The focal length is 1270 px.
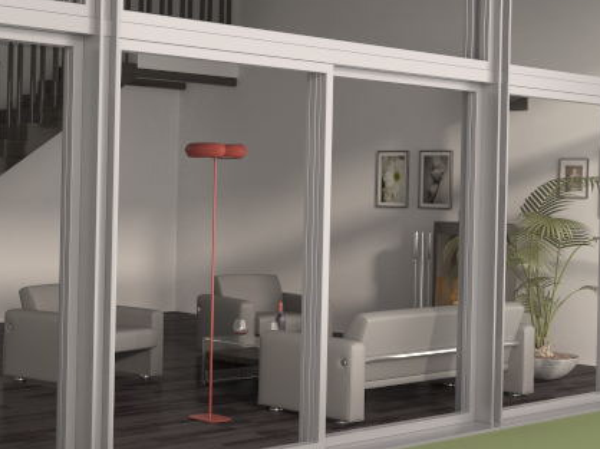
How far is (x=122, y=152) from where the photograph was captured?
1472cm

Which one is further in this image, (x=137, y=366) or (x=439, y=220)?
(x=439, y=220)

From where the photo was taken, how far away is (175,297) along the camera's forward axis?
606 inches

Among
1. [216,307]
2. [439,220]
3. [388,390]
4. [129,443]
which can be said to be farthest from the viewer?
[439,220]

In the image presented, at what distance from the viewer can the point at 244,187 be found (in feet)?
47.8

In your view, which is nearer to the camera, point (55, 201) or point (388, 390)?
point (388, 390)

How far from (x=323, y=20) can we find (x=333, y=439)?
282 inches

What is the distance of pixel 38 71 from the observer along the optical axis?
13.8 meters

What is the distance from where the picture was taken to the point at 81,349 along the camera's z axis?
19.8ft

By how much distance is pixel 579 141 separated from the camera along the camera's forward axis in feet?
38.3

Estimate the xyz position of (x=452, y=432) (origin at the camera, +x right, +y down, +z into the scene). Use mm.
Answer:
(937, 1287, 8039)

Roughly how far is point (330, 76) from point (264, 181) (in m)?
7.17

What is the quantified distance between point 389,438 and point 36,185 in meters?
7.18

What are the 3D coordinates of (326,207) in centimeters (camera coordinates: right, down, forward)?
(15, -10, 723)

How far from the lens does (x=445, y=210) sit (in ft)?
41.6

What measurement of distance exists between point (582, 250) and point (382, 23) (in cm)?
322

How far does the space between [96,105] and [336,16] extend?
795 cm

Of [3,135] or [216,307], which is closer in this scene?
[216,307]

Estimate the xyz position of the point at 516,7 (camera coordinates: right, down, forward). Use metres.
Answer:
(2.01, -2.03, 12.11)

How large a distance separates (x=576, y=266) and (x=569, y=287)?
21 centimetres

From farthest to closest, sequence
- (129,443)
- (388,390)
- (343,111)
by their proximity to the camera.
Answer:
(343,111)
(388,390)
(129,443)

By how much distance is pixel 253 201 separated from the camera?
1449cm

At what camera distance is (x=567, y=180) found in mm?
10733
